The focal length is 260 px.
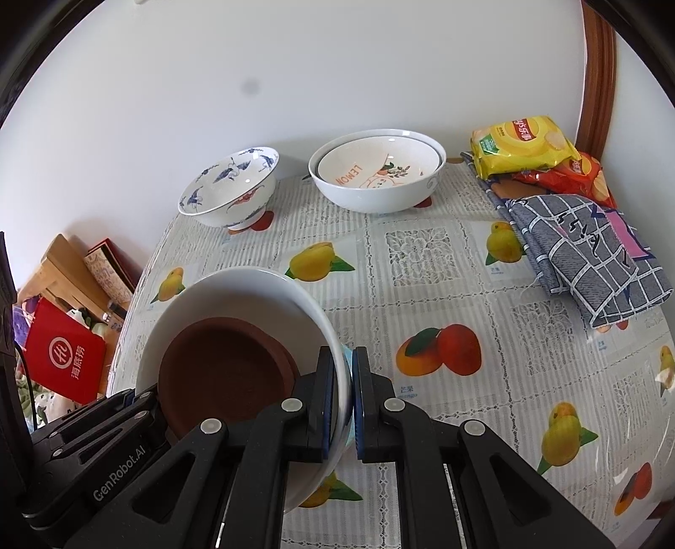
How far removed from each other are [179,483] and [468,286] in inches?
11.36

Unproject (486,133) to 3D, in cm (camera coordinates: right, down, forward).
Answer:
(23.5, -25.4, 32.4)

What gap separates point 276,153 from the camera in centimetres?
35.7

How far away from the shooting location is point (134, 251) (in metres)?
0.574

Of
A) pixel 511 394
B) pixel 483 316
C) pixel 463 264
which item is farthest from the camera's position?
pixel 463 264

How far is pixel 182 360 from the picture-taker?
10.9cm

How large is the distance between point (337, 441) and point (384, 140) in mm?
436

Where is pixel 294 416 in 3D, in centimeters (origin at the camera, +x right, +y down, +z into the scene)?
(-1.5, 3.9, 7.2)

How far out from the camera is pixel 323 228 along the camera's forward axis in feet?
1.156

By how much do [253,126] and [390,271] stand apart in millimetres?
355

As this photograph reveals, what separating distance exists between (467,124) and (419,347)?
16.82 inches

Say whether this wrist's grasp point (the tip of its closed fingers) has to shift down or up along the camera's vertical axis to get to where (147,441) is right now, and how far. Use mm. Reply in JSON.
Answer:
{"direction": "down", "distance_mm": 36}

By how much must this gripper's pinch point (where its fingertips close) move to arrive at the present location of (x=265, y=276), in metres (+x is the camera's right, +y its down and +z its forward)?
(-0.038, -0.042, -0.009)

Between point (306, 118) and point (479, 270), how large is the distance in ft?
1.207

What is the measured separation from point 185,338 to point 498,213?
390mm

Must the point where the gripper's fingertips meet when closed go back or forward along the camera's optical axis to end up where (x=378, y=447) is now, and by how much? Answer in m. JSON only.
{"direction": "back", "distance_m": 0.065}

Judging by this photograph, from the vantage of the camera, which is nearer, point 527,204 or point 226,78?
point 527,204

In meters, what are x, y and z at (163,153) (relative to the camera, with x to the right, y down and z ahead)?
(-0.365, -0.272, 0.382)

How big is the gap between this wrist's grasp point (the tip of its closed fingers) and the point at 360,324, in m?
0.134

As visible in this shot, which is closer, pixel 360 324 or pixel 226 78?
pixel 360 324

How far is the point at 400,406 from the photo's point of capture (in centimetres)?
7.5

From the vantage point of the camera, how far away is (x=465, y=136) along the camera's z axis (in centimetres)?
40.1

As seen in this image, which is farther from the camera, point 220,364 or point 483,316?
point 483,316

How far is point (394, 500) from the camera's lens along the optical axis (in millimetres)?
160

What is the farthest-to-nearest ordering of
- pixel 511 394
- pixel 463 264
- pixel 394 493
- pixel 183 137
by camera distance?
pixel 183 137
pixel 463 264
pixel 511 394
pixel 394 493

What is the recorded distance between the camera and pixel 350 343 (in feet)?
0.827

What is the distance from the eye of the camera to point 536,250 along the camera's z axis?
240 mm
